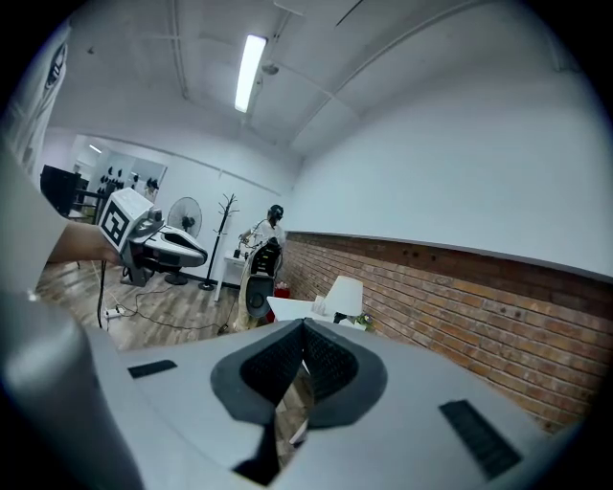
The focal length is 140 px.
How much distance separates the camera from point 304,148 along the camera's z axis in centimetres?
265.2

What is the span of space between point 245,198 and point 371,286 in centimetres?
248.2

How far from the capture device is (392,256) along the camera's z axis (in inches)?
37.04

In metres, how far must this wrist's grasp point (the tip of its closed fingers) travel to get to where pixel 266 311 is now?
1.632

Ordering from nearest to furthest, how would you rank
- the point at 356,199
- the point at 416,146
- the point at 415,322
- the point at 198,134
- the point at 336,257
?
the point at 415,322
the point at 416,146
the point at 356,199
the point at 336,257
the point at 198,134

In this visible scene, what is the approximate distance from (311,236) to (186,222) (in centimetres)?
202.1

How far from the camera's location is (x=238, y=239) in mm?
2497

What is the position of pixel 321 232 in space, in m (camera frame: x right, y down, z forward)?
(0.165, -0.156, 1.566)

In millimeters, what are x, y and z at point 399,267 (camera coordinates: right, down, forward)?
(629, 142, 870)

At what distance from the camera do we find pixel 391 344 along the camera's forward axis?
0.227ft

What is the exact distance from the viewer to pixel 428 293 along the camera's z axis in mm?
663

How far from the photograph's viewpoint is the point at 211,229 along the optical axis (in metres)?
2.235

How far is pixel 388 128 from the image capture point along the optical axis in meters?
1.026

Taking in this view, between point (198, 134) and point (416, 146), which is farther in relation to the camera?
point (198, 134)

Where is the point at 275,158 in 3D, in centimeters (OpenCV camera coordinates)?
(-63.4, -181.6, 268.5)

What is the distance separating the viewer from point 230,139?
7.168 ft

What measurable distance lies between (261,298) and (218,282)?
101.8 cm

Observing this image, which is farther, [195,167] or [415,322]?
[195,167]

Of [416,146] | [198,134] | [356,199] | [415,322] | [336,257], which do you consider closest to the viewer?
[415,322]

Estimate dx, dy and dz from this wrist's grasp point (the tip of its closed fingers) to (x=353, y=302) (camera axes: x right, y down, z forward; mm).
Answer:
(255, 241, 598)

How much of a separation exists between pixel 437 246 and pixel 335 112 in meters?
2.182

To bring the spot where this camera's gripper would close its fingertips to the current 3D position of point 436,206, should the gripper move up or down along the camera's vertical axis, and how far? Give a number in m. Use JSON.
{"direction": "up", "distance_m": 0.274}

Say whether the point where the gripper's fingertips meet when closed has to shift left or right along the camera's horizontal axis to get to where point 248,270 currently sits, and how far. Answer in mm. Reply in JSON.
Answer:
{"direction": "left", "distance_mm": 607}

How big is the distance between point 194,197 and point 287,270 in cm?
202.9

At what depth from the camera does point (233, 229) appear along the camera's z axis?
2.429 metres

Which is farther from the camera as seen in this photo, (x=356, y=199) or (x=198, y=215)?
(x=198, y=215)

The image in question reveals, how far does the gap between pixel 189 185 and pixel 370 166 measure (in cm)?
270.9
